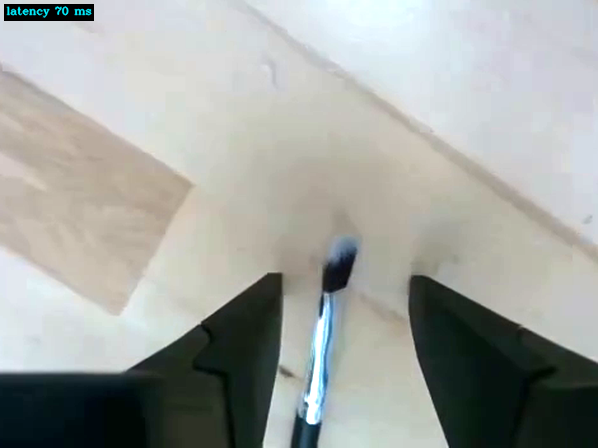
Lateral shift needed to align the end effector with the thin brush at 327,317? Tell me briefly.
Looks like 5 mm to the left.
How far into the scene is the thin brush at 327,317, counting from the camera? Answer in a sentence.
That's 113 mm.
